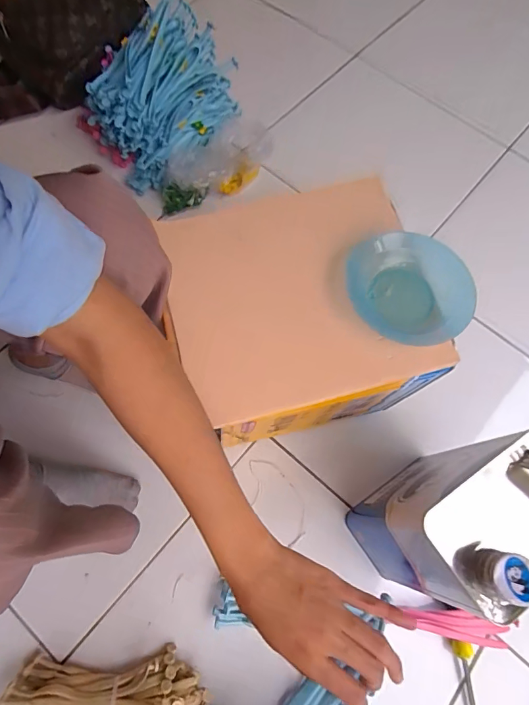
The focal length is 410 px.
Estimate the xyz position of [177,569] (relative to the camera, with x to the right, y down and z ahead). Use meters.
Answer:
(-0.119, 0.294, 0.535)

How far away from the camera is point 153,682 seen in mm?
463

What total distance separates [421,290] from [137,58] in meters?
0.569

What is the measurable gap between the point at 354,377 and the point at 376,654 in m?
0.222

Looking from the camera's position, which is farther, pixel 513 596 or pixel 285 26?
pixel 285 26

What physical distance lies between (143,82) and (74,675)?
0.845 metres

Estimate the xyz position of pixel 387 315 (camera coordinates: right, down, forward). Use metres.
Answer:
(0.128, -0.038, 0.437)

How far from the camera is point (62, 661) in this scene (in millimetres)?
477

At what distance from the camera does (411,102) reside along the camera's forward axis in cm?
88.0

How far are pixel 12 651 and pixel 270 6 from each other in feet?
4.179

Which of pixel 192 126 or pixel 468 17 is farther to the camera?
pixel 468 17

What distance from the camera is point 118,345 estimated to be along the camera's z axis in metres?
0.253

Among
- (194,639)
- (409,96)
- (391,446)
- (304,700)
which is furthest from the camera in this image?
(409,96)

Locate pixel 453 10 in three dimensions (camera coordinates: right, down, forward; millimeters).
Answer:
(464, -843, 1058)

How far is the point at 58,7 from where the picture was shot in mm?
691

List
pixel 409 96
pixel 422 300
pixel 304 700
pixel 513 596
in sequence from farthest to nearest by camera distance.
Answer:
1. pixel 409 96
2. pixel 422 300
3. pixel 513 596
4. pixel 304 700

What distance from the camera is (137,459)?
592mm

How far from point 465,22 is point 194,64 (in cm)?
81.2

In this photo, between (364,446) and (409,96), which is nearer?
(364,446)

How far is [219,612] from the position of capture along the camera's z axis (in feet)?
1.680

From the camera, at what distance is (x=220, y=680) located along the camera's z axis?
0.481 metres

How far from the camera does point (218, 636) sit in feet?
1.654

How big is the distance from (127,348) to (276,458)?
1.311 feet
